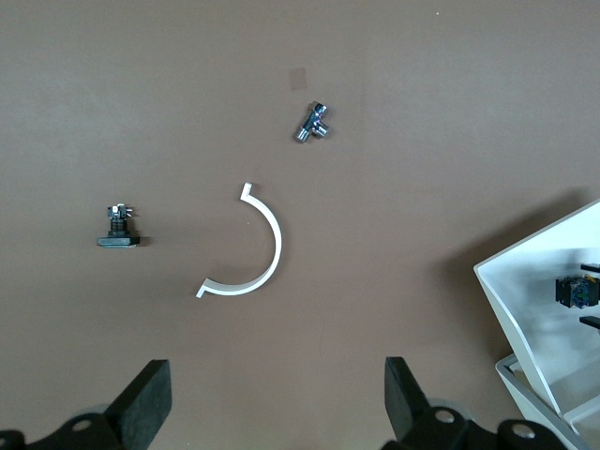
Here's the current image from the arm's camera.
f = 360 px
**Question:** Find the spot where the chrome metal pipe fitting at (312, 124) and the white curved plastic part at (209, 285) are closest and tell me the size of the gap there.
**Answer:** 93 mm

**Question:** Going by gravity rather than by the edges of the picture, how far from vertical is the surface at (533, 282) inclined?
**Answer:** 80°

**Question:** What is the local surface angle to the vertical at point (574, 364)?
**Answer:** 14°

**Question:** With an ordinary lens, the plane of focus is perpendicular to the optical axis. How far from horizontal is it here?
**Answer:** 10°

